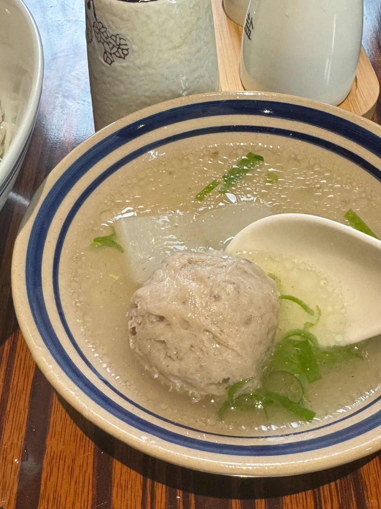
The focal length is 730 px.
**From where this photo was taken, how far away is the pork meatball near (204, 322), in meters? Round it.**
0.24 meters

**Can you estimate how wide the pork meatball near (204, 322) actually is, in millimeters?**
52 millimeters

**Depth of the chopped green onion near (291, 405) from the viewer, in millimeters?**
246 millimeters

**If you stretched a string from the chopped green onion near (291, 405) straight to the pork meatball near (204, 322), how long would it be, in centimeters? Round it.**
4 centimeters

